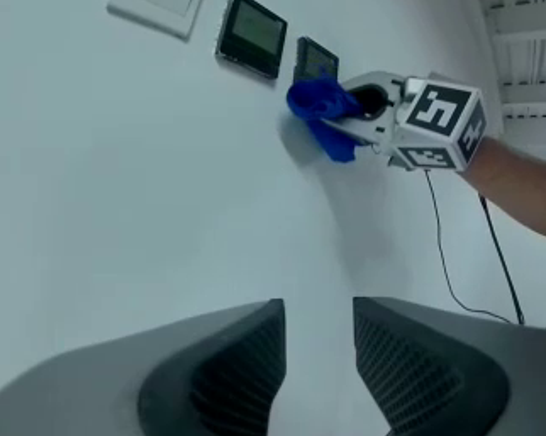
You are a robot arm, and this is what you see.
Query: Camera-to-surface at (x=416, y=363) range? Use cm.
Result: 7.2
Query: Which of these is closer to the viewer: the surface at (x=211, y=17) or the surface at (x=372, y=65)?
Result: surface at (x=211, y=17)
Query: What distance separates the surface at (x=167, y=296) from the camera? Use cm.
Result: 25.6
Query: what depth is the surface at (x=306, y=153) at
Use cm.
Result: 34.9
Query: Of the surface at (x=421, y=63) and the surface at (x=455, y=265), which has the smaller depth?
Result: surface at (x=421, y=63)
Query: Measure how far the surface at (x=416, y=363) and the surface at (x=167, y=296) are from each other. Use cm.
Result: 24.1
